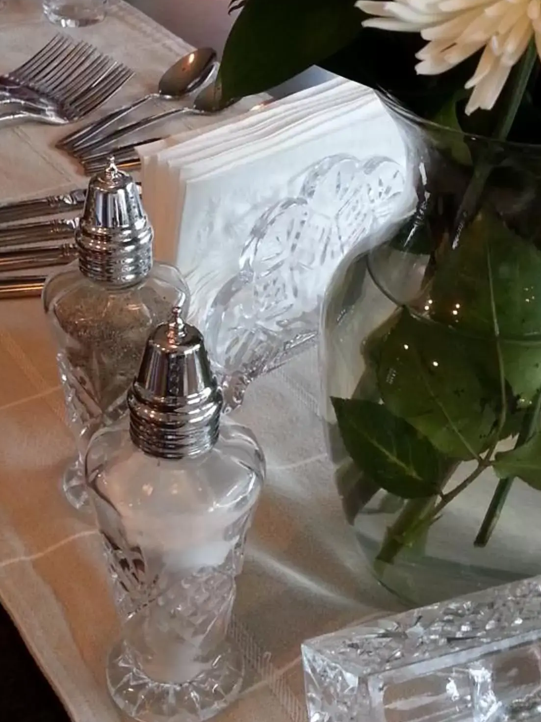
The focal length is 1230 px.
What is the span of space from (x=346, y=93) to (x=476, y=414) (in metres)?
0.26

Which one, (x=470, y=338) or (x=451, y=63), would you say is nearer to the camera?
(x=451, y=63)

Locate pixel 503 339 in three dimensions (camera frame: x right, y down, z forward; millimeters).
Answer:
(71, -7, 377)

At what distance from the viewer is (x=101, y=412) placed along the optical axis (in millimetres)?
503

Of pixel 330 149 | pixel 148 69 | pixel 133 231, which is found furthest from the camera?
pixel 148 69

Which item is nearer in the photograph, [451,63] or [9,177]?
[451,63]

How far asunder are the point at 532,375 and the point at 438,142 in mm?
78

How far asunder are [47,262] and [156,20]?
0.37m

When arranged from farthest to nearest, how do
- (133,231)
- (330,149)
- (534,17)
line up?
(330,149) > (133,231) > (534,17)

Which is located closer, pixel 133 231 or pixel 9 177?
pixel 133 231

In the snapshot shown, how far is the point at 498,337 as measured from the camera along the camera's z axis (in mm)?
376

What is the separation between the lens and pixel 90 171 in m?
0.73

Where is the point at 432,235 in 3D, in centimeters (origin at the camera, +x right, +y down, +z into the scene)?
(5, -4, 40)

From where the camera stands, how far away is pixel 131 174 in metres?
0.68

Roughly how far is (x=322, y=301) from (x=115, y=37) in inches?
19.6

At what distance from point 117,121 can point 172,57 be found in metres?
0.11

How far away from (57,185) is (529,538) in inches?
15.7

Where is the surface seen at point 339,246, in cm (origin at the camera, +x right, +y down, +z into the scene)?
(3, -5, 59)

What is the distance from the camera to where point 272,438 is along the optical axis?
1.78ft

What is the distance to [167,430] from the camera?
37cm

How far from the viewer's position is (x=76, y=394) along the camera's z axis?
20.1 inches

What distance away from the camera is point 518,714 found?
15.4 inches

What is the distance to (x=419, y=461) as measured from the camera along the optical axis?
0.40m
